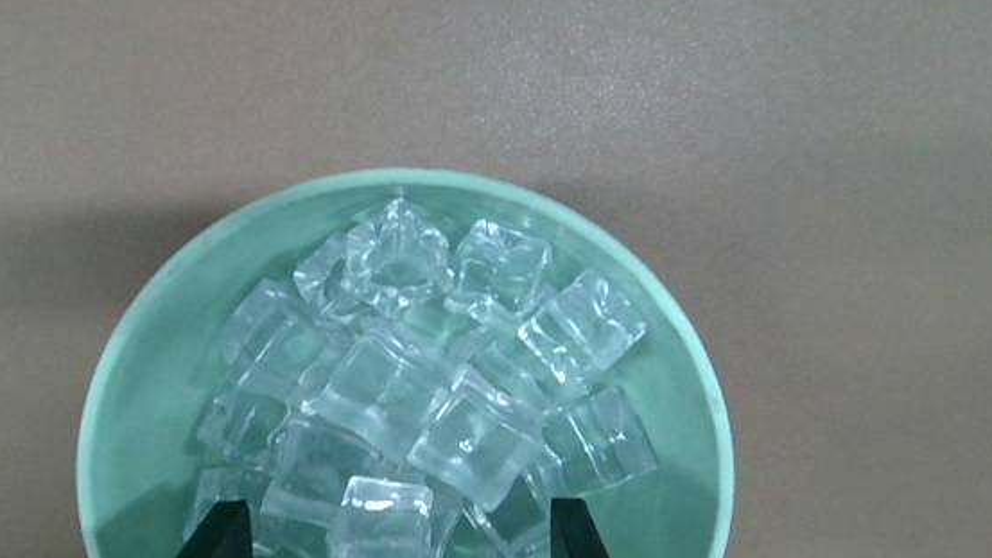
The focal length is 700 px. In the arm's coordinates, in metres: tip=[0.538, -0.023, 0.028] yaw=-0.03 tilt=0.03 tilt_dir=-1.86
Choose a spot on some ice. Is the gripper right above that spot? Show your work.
Ice: at (379, 531)
Spot straight below the gripper: (399, 526)
Offset right in the picture ≈ -0.005 m
Offset up in the picture ≈ -0.001 m
Picture right, in the arm's axes = (cos(yaw), sin(yaw)) = (cos(-0.03), sin(-0.03)) = (1.000, -0.030)
Picture up, in the arm's axes = (-sin(yaw), cos(yaw)) = (0.030, 1.000)
Move = offset right × picture right + offset up × picture up = -0.005 × (1.000, -0.030) + (-0.001) × (0.030, 1.000) = (-0.005, -0.001) m
New position = tip + move = (0.538, -0.023) + (-0.005, -0.001) = (0.533, -0.024) m
Length of the move = √((-0.005)² + (-0.001)²) = 0.005 m
Lined up (within 0.02 m)? 0.005 < 0.02, so yes
